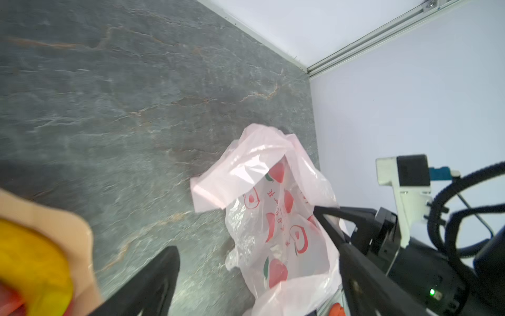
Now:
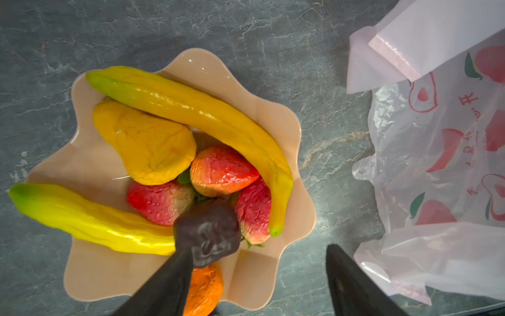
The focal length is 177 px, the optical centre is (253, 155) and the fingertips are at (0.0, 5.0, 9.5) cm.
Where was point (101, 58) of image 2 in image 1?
out of view
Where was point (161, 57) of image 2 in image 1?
out of view
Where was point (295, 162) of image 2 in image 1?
[86, 268]
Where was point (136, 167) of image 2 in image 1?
out of view
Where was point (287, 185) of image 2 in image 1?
[58, 303]
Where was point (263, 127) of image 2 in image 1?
[42, 233]
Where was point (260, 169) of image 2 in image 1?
[23, 292]
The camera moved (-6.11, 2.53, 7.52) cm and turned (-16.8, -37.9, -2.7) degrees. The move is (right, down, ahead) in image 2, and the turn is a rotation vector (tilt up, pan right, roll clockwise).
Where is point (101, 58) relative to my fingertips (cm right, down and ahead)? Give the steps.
Match in image 1: out of view, so can't triangulate
Depth ≈ 20.1 cm
Right of the camera ≈ -17.3 cm
Down from the camera ≈ -10.4 cm
Offset = (right, down, depth) - fingertips = (-17.3, -10.4, 20.1) - (0.0, 5.0, 9.5) = (-17.3, -15.4, 10.6) cm
Between the fingers? no
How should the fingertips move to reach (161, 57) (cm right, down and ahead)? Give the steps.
Match in image 1: out of view, so can't triangulate
Depth ≈ 20.7 cm
Right of the camera ≈ -10.8 cm
Down from the camera ≈ -10.8 cm
Offset = (right, down, depth) - fingertips = (-10.8, -10.8, 20.7) - (0.0, 5.0, 9.5) = (-10.8, -15.8, 11.2) cm
Between the fingers? no
